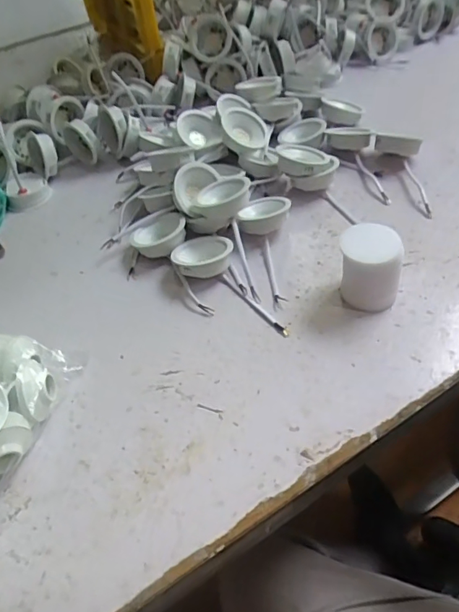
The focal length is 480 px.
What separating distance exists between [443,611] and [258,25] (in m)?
0.86

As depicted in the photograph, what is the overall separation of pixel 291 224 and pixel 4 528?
442mm

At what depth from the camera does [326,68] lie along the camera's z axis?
0.87 metres

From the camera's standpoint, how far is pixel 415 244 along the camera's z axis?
567mm

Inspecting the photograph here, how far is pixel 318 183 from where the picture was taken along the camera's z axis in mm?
627

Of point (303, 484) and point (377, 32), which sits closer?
point (303, 484)

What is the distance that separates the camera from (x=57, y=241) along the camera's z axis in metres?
0.64

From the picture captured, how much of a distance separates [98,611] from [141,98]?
0.69 m

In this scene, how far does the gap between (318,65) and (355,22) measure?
130mm

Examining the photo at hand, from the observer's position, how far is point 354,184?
0.65 meters

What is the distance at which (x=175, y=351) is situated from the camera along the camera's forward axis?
49.2cm

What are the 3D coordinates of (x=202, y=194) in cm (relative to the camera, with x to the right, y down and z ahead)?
(-3.3, -13.8, 59.3)

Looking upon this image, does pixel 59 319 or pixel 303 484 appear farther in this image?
pixel 59 319

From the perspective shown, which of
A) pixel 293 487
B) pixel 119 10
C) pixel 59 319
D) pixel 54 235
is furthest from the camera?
pixel 119 10

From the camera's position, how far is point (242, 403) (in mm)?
448

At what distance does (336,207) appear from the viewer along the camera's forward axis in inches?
24.50

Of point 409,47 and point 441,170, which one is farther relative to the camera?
point 409,47

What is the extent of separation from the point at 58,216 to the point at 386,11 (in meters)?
0.69

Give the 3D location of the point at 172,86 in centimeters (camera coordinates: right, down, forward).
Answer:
(-9.5, -36.8, 80.2)

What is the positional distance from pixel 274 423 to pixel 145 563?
5.98 inches

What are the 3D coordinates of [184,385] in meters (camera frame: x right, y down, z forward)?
(-0.044, 0.077, 0.466)

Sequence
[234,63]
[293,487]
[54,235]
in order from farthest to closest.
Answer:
[234,63]
[54,235]
[293,487]

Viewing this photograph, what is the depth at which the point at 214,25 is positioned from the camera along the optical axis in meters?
0.81
